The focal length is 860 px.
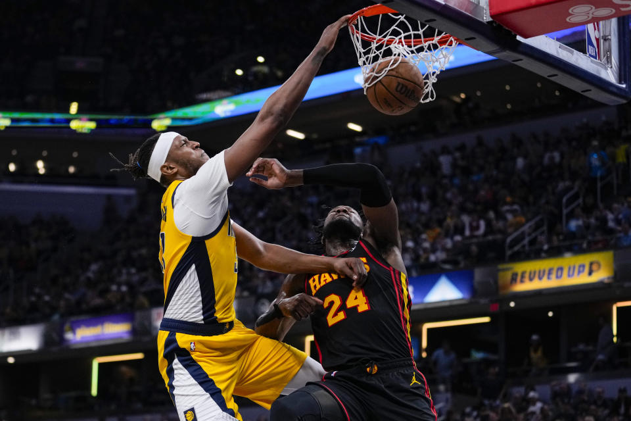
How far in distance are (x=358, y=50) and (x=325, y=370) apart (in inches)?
85.4

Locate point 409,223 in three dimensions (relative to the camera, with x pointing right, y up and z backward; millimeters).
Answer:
(2403, -343, -21984)

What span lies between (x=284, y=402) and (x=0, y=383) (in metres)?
27.0

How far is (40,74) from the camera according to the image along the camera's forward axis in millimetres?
32844

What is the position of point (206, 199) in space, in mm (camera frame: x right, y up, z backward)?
(-560, 56, -4418)

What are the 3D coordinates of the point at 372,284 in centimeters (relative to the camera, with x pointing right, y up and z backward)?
(33, -43, -506)

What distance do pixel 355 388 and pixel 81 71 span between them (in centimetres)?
2966

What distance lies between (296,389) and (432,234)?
15.8 m

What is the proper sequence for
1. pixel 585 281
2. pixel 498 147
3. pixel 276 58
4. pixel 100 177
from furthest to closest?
1. pixel 100 177
2. pixel 276 58
3. pixel 498 147
4. pixel 585 281

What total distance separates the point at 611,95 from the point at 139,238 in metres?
23.9

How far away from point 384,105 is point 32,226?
2723cm

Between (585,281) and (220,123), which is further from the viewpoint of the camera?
(220,123)

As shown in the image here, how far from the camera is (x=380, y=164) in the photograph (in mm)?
26797

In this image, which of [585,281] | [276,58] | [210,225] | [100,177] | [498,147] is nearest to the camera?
[210,225]

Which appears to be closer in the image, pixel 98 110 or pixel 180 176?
pixel 180 176

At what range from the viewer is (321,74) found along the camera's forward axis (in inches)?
1046

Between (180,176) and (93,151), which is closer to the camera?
(180,176)

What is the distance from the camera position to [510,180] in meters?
21.3

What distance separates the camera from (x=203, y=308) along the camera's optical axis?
15.0ft

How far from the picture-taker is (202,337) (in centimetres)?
454

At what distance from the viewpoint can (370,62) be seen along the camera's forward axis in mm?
5797

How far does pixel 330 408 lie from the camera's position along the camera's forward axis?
15.4 feet

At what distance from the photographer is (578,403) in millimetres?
14805
